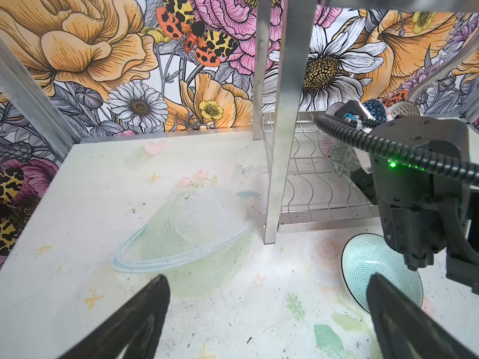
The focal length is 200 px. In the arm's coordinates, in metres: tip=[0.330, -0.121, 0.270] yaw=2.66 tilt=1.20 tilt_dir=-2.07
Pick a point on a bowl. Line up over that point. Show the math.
Bowl: at (369, 258)
Spot straight below the gripper: (257, 344)
Gap right in the picture ~ 0.184 m
Gap up in the picture ~ 0.103 m
Picture right, in the arm's axes = (cos(yaw), sin(yaw)) = (cos(2.66), sin(2.66)) = (-0.886, 0.463)
Picture up, in the arm's axes = (-sin(yaw), cos(yaw)) = (-0.463, -0.886)
Move = gap right * picture right + gap up * picture up = 0.184 * (-0.886, 0.463) + 0.103 * (-0.463, -0.886) = (-0.211, -0.006) m
Goal = tip + move = (0.330, -0.121) + (-0.211, -0.006) = (0.119, -0.127) m
Length of the move = sqrt((-0.211)**2 + (-0.006)**2) = 0.211 m
Already lined up (within 0.02 m)? 0.211 >= 0.02, so no
